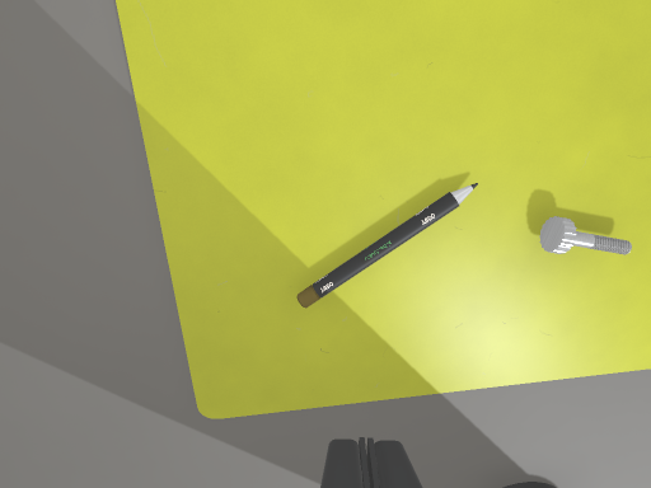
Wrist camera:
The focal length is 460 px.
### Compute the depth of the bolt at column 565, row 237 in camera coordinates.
roughly 0.231 meters

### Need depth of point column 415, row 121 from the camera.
roughly 0.216 meters

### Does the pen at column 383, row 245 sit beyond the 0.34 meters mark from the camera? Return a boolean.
false

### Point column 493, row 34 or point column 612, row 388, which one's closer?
point column 493, row 34

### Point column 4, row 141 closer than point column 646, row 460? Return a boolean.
true

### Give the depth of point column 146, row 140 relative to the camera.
roughly 0.205 meters

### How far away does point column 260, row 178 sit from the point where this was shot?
roughly 0.218 meters

